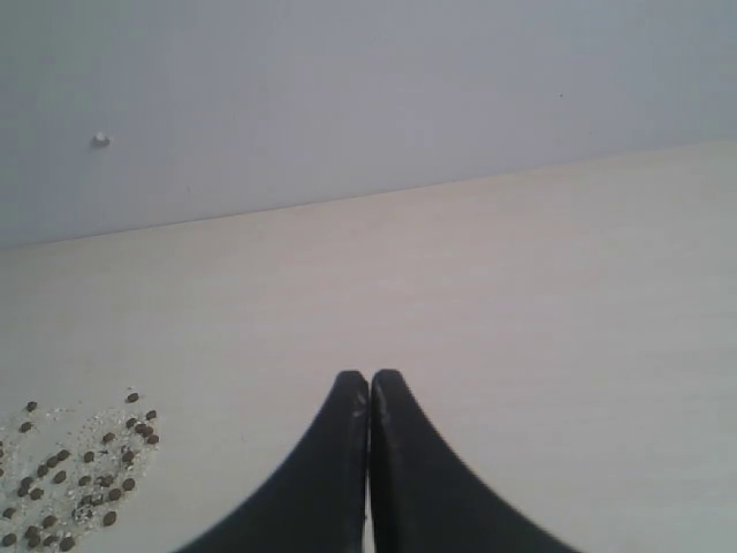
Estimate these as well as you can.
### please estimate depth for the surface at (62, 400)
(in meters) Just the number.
0.471

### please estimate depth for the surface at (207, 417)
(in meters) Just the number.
0.419

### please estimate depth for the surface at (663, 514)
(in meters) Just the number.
0.289

